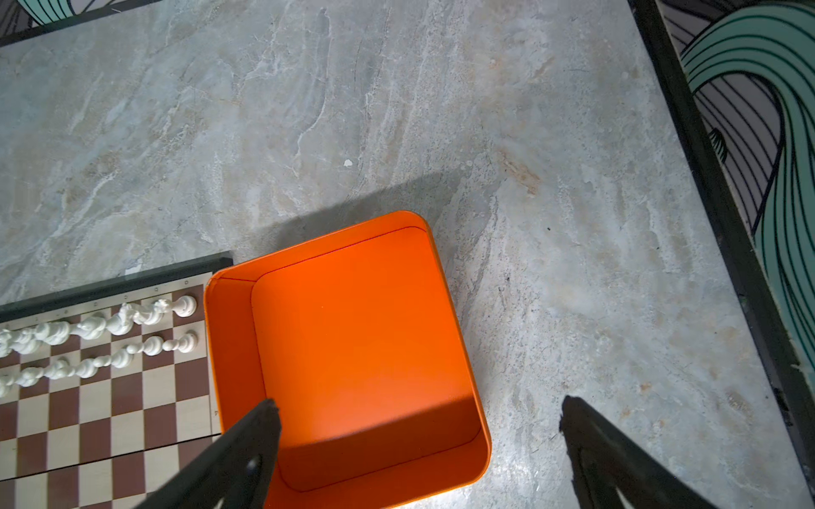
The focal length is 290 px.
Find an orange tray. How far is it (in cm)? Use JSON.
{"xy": [332, 324], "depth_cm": 26.3}
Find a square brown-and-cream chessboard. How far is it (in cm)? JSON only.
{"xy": [97, 437], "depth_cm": 25.4}
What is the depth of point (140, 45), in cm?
33.8
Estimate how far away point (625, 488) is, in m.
0.069
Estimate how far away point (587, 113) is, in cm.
27.9
